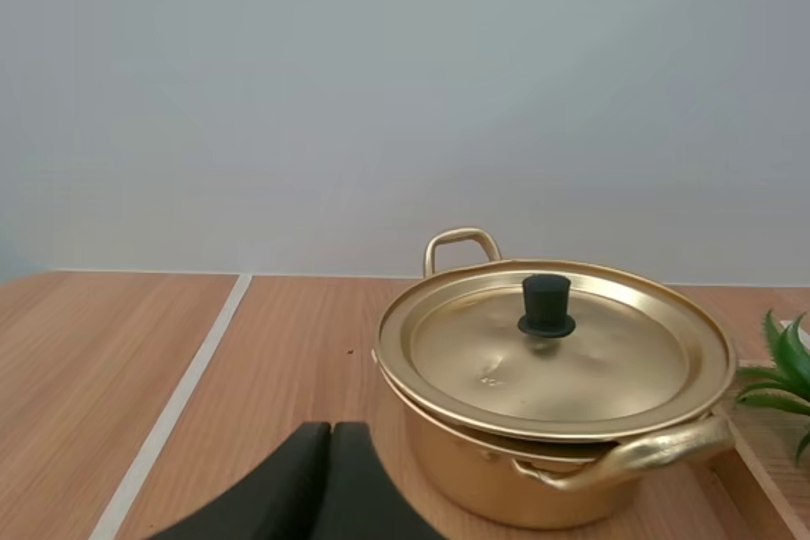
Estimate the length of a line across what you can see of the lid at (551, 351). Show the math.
True size ≈ 16.6 cm
Endpoints: (391, 305), (718, 399)
Apparent size = √((718 - 391)² + (399 - 305)²) = 340 px
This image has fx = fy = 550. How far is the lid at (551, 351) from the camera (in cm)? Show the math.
Depth = focal length · true size / apparent size = 550 · 16.6 / 340 = 26.9 cm
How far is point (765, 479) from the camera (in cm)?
26.5
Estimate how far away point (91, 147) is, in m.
0.447
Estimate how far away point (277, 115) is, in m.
0.428
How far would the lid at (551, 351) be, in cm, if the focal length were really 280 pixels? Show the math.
Depth = focal length · true size / apparent size = 280 · 16.6 / 340 = 13.7 cm
